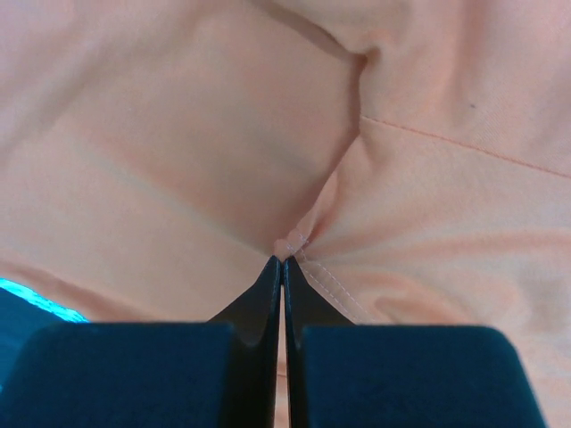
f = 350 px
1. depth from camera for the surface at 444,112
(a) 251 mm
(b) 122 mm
b
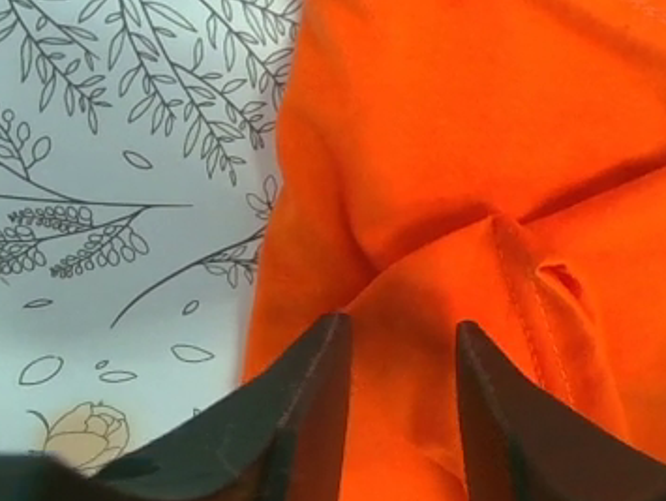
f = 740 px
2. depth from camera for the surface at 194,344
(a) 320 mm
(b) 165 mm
b
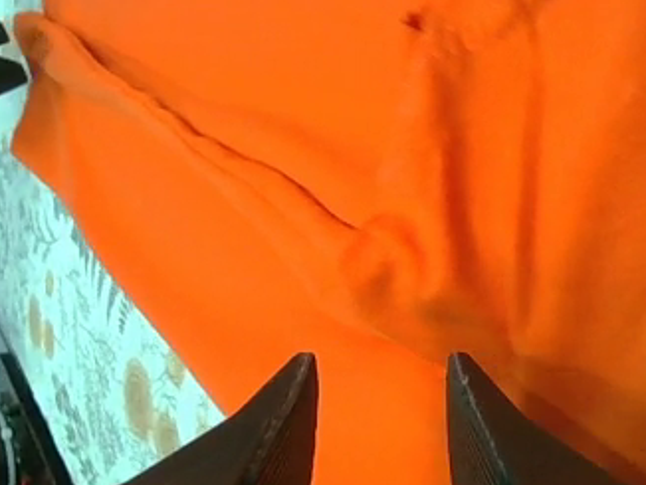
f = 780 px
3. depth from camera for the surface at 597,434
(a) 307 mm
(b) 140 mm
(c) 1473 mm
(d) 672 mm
b
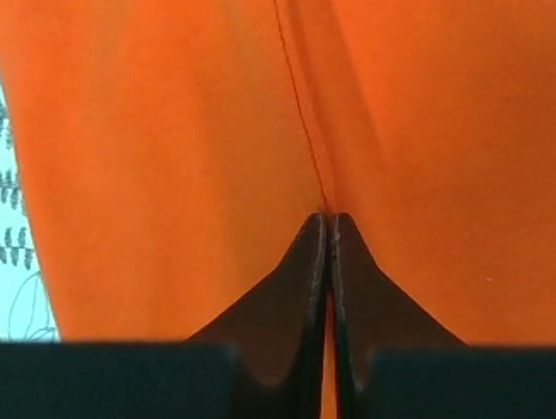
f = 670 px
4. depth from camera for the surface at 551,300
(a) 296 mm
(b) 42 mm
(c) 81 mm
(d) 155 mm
d
